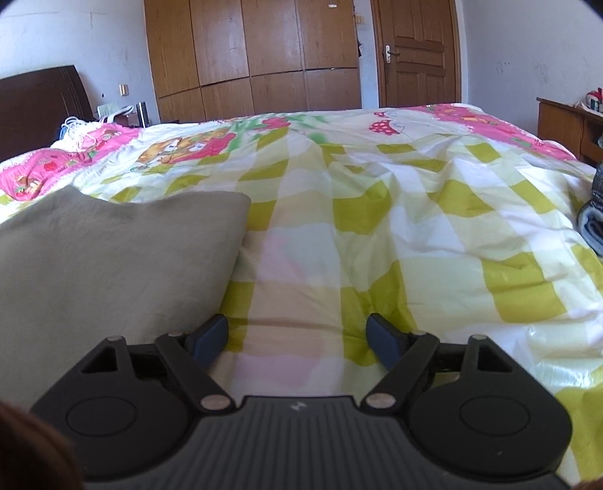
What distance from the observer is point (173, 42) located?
160.7cm

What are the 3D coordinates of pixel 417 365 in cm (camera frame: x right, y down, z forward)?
(3.4, 3.1, 6.9)

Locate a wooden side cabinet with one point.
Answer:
[565,124]

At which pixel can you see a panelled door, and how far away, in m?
(414, 52), 2.006 m

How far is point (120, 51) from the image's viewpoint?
1.31 meters

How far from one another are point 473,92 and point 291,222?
299.0 cm

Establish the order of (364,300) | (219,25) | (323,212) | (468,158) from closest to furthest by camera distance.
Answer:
1. (364,300)
2. (323,212)
3. (468,158)
4. (219,25)

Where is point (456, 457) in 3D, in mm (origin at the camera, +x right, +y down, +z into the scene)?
(29, 38, 35)

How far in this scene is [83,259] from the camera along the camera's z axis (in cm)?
14.9

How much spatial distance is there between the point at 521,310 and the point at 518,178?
20.6cm

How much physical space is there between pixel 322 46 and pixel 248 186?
79.38 inches

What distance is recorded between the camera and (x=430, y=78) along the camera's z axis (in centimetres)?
214.4

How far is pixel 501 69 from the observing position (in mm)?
1501

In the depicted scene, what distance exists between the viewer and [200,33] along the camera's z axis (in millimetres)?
1584

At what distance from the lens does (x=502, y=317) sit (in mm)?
117

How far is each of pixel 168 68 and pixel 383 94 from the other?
6.411 ft

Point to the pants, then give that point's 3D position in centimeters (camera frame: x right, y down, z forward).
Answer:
[112, 264], at (-11.4, 0.6, 14.6)

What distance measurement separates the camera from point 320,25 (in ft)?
5.13

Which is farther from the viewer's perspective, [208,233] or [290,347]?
[208,233]

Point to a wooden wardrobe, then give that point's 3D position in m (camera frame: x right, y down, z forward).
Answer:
(256, 56), at (-0.313, -1.483, 1.716)

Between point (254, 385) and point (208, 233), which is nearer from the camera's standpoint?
point (254, 385)
